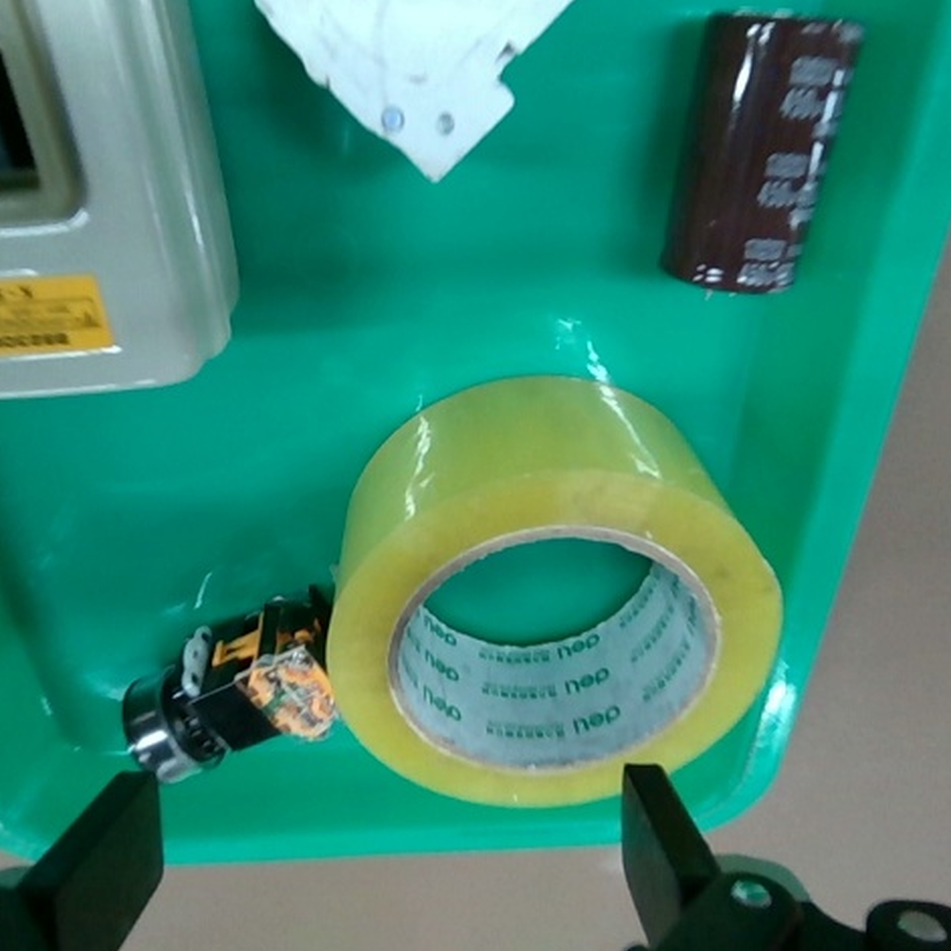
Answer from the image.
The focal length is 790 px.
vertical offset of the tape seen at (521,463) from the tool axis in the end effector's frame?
You need 6.7 cm up.
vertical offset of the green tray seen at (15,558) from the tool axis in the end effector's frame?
You need 3.7 cm up.
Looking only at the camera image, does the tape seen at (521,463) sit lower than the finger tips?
No.
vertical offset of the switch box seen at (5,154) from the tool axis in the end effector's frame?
You need 11.7 cm up.
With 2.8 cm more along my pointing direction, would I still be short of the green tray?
yes
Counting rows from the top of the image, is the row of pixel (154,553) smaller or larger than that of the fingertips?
The row number is smaller for pixel (154,553).
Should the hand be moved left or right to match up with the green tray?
I'd say left.
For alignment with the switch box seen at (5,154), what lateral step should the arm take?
My estimate is 5.8 cm to the left.
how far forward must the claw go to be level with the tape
The tape is 0.8 cm ahead.
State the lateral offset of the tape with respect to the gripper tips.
2.7 cm to the right or so.
